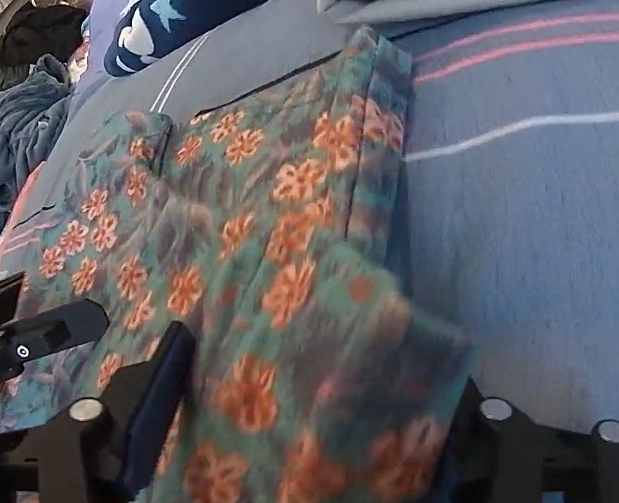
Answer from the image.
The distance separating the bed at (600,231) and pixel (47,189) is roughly 45 centimetres.
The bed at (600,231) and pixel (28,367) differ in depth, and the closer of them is the bed at (600,231).
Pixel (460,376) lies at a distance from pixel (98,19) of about 125 centimetres.
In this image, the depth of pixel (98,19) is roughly 94 centimetres.
